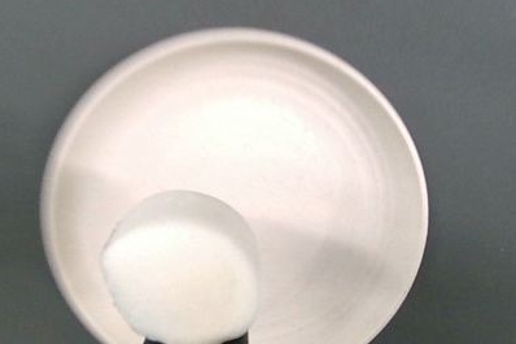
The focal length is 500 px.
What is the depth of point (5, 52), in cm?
27.0
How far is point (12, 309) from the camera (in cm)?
30.7
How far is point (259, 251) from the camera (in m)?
0.288
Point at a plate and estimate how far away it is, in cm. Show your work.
Pixel: (252, 118)
Edges: (46, 170), (427, 224)
Span in the image = √((427 - 46)² + (224 - 170)²) = 385 px
True span ≈ 20.6 cm
Depth = focal length · true span / span in the image = 500 · 20.6 / 385 = 26.8 cm
